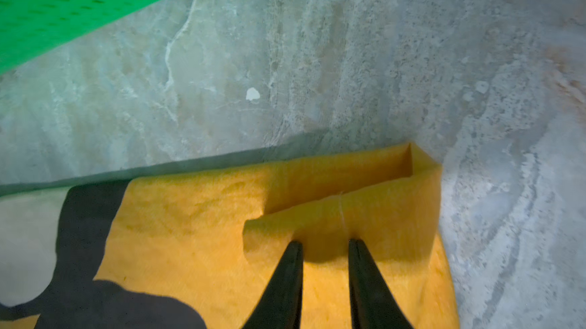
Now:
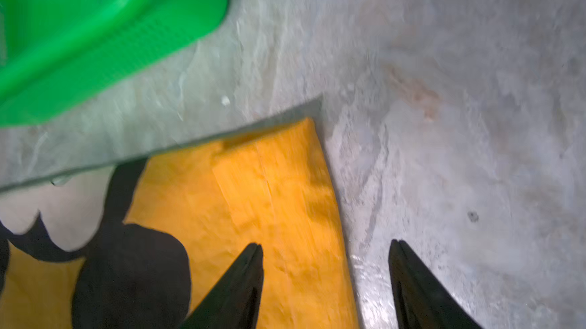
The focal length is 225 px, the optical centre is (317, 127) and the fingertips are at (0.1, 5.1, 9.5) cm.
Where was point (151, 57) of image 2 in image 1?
[110, 12]
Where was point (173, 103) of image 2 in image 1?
[156, 91]
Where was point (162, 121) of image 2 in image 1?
[139, 120]
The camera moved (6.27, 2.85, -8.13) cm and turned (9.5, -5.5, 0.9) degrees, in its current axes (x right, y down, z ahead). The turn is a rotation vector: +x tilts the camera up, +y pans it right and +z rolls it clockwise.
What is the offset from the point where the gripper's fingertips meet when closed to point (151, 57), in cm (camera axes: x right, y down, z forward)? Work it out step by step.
Match in image 1: (110, 12)
Lens distortion: small
With the camera's turn undone = (110, 12) rotated by (-9.5, 5.5, -0.9) degrees = (156, 65)
Shift in y = 65 - 57 = 8 px, too small to triangulate
Estimated depth ≈ 22.4 cm
Right of the camera ≈ -16.7 cm
Down from the camera ≈ -6.5 cm
Offset = (right, down, depth) - fingertips = (-16.7, -6.5, 22.4) - (0.1, 5.1, 9.5) = (-16.8, -11.6, 12.9) cm
Is that point where the fingertips would close? no
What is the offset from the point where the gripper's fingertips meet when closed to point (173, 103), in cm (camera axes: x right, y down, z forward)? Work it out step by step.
Match in image 1: (156, 91)
Lens distortion: small
With the camera's turn undone = (156, 91) rotated by (-9.5, 5.5, -0.9) degrees = (188, 132)
Shift in y = 132 - 103 = 29 px
Pixels from centre = 132 - 127 = 5 px
Depth = (focal length * move down - pixels from centre * move ahead) / shift = (225 * 2.85 - 5 * (-8.13)) / 29 = (641.25 - (-40.65)) / 29 = 681.9 / 29 = 23.5 cm
Right of the camera ≈ -15.2 cm
Down from the camera ≈ -2.4 cm
Offset = (right, down, depth) - fingertips = (-15.2, -2.4, 23.5) - (0.1, 5.1, 9.5) = (-15.3, -7.5, 14.0) cm
Is that point where the fingertips would close? no
